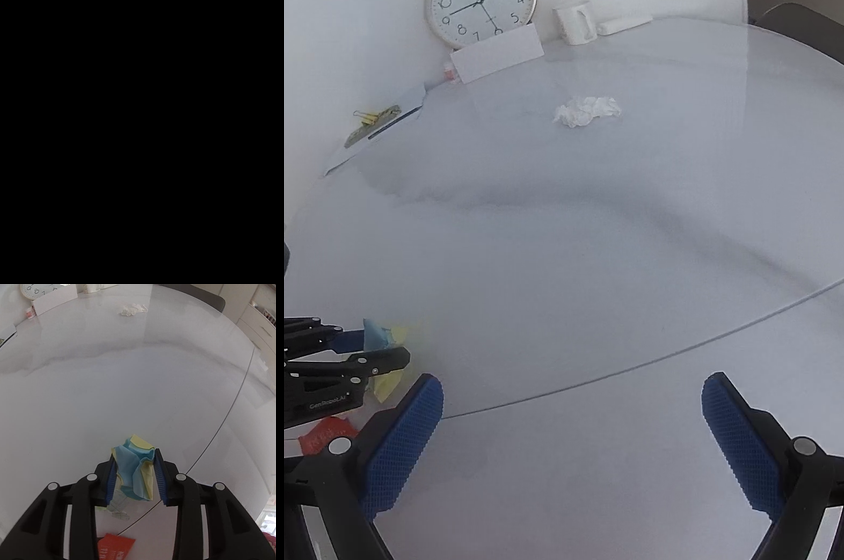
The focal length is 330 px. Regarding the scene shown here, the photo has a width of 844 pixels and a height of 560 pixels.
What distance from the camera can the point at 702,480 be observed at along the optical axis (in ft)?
0.578

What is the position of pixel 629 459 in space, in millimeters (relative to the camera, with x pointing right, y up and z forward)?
(43, -120, 198)

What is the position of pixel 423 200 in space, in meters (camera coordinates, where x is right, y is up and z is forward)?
(-0.188, 0.107, 0.411)

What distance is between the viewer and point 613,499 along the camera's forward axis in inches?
7.29

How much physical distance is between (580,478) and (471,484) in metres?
0.084

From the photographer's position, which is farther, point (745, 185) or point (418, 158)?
point (418, 158)

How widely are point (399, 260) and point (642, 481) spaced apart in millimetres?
339

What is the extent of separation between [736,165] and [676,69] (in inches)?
10.81

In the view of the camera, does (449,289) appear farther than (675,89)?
No

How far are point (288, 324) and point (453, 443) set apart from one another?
0.172 metres

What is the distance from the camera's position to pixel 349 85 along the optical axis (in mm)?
616

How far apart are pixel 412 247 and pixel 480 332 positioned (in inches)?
6.32

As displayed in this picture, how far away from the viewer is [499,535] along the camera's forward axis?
0.608ft

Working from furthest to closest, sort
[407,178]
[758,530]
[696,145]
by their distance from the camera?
[407,178] → [696,145] → [758,530]

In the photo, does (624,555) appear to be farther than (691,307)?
No

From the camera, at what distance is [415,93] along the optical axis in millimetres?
683

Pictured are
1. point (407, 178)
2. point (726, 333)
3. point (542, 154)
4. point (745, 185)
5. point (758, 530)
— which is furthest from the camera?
point (407, 178)

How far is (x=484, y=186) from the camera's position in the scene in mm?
388

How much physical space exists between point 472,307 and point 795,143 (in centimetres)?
41.2

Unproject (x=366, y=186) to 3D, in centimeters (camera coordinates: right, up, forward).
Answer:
(-34.7, 16.6, 49.5)

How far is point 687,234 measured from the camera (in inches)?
10.98

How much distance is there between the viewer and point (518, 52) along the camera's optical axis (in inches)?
23.45

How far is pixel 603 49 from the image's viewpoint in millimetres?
565
